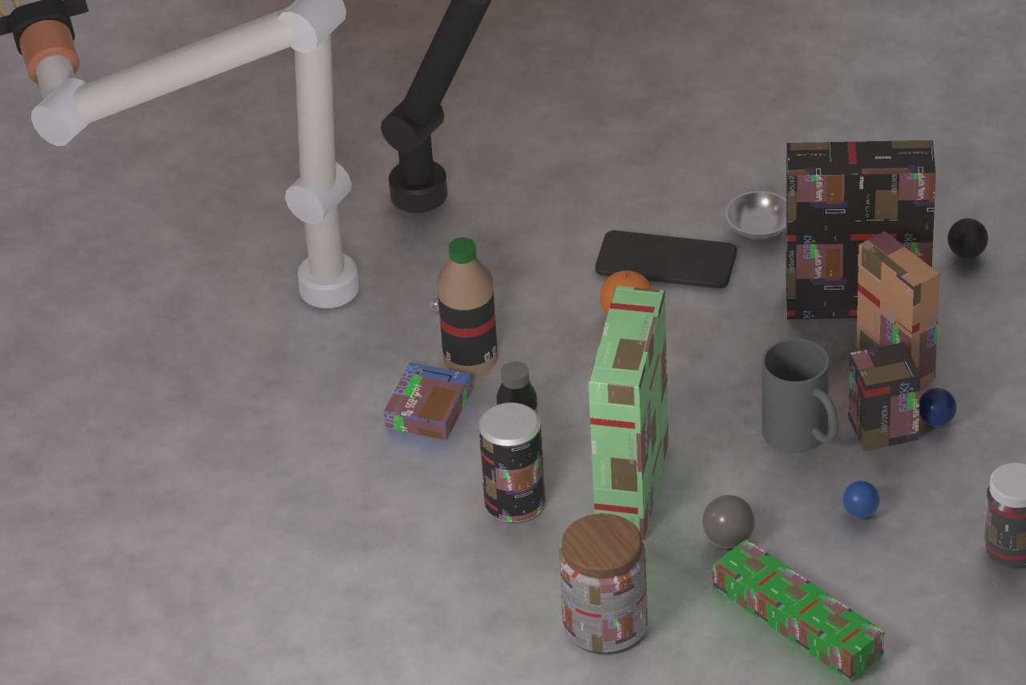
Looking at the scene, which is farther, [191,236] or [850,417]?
[191,236]

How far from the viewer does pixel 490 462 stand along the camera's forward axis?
12.089ft

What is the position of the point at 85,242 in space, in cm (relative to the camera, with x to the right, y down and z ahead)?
(-50.8, -11.9, 412.4)

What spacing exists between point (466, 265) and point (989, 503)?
0.64 meters

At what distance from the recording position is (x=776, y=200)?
409.1 centimetres

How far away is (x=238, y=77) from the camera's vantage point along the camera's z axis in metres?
4.35

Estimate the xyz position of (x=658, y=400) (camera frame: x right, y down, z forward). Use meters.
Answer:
(0.155, 0.062, 3.706)

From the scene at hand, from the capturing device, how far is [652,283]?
401.9cm

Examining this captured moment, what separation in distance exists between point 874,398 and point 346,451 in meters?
0.58

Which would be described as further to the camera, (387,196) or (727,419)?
(387,196)

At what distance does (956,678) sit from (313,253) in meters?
0.92

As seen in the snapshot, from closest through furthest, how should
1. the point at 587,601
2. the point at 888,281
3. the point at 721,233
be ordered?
the point at 587,601
the point at 888,281
the point at 721,233

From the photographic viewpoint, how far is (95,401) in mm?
3914

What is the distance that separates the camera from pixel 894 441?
3794 mm

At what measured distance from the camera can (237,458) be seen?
383.4cm

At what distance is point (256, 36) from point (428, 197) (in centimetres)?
43.7

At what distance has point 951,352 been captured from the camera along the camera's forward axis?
12.815 ft
